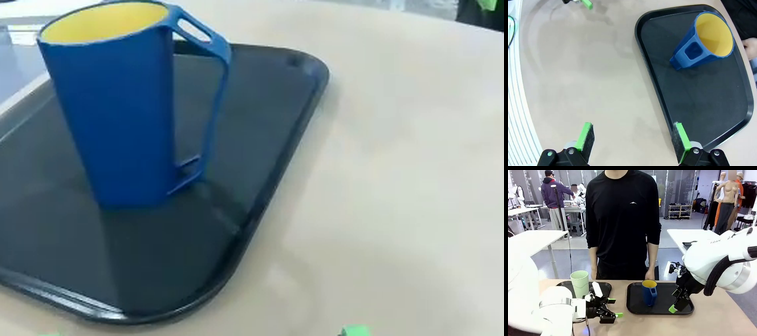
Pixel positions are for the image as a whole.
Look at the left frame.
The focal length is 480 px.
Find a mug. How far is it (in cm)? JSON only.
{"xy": [131, 103], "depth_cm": 25.8}
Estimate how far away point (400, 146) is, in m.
0.348
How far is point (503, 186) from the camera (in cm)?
30.3
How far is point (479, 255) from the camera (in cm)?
25.8
